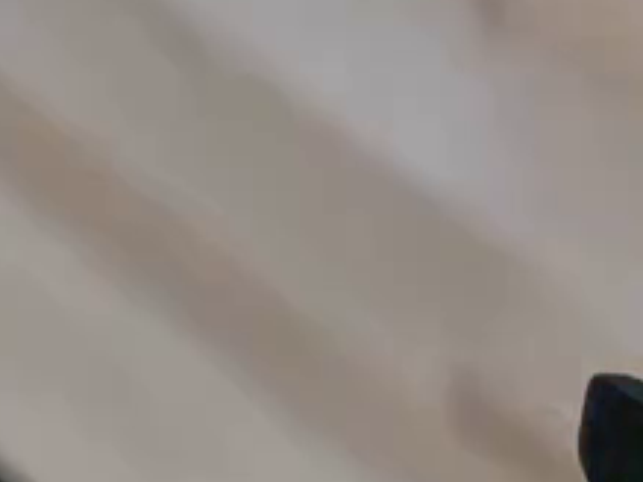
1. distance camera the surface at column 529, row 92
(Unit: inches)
9.1 in
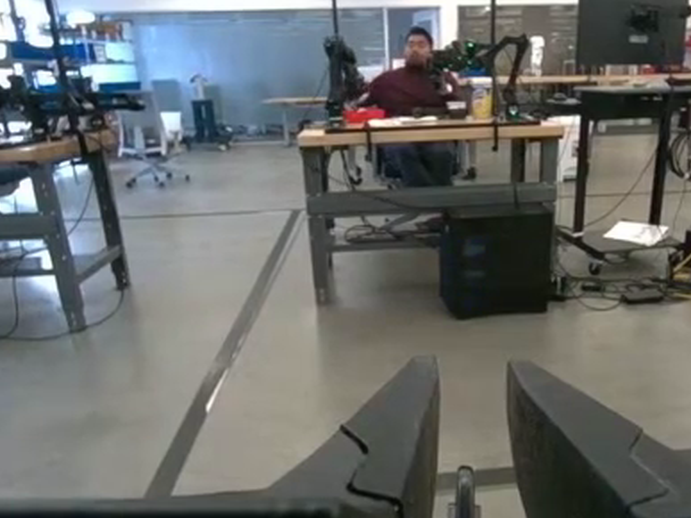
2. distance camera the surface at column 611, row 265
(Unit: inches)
109.6 in
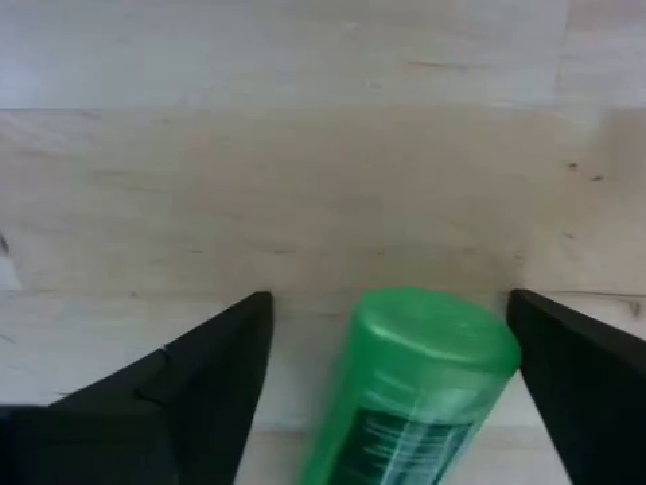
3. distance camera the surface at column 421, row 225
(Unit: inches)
3.8 in
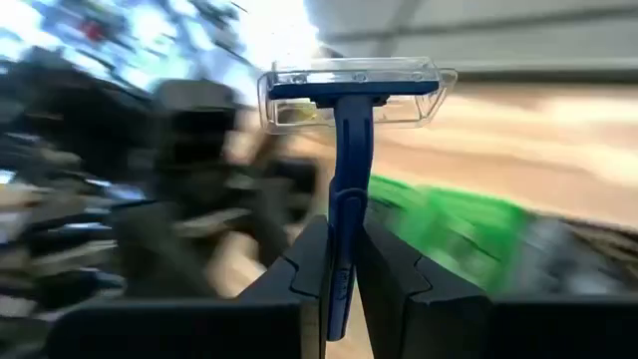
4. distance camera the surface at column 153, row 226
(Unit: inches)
6.5 in
